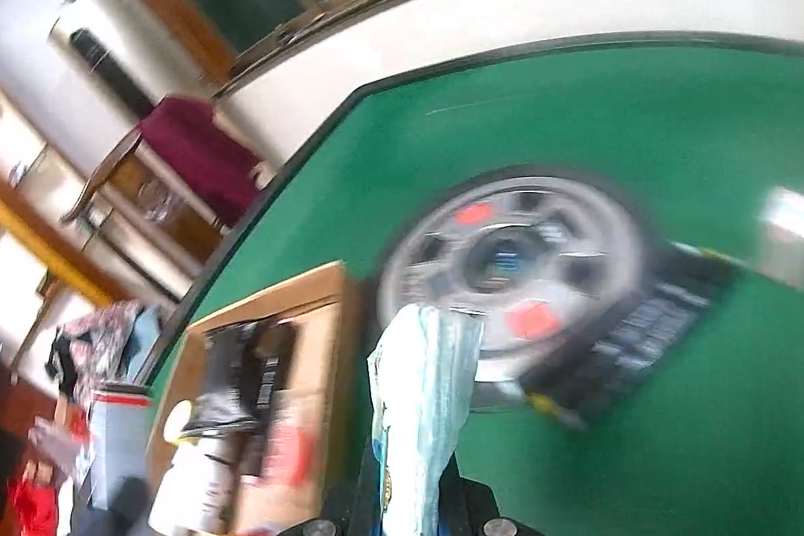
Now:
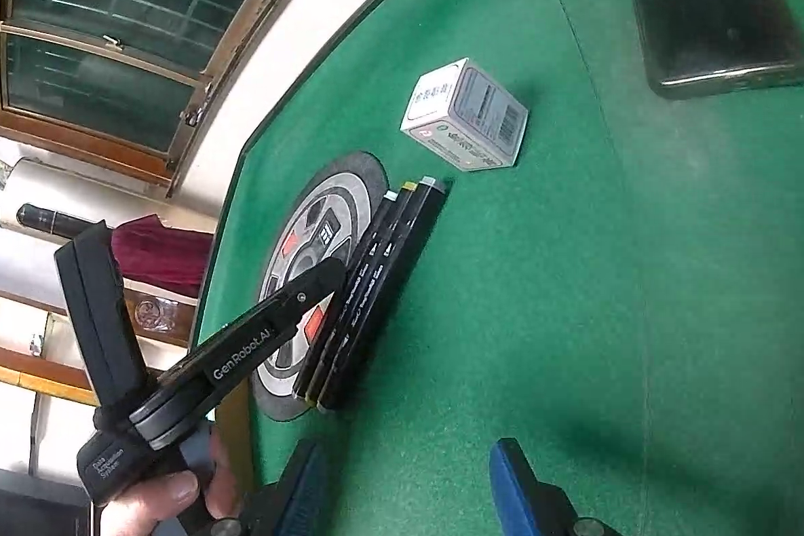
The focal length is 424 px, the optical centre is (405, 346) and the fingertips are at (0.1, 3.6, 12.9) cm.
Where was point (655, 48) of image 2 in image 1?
out of view
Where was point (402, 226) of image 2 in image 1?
[705, 286]
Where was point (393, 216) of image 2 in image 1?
[690, 269]
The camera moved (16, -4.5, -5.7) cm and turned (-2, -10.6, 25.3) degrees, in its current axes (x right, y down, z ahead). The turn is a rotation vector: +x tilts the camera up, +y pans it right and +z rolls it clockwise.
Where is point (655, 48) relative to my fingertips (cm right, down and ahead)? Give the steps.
In image 1: out of view, so can't triangulate
Depth by eye ≈ 11.0 cm
Right of the camera ≈ 9.6 cm
Down from the camera ≈ -11.5 cm
From the fingertips = (right, down, depth) − fingertips = (9.6, -11.5, 11.0) − (0.1, 3.6, 12.9) = (9.5, -15.1, -1.9) cm
Between the fingers? no
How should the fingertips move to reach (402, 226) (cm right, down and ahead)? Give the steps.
In image 1: (705, 286)
Lens distortion: too large to triangulate
Depth by eye ≈ 20.4 cm
Right of the camera = (x − centre x) × depth ÷ focal length = (402 − 405) × 20.4 ÷ 424 = -0.1 cm
Down from the camera = (y − centre y) × depth ÷ focal length = (226 − 346) × 20.4 ÷ 424 = -5.8 cm
From the fingertips = (right, down, depth) − fingertips = (-0.1, -5.8, 20.4) − (0.1, 3.6, 12.9) = (-0.2, -9.4, 7.5) cm
Between the fingers? no
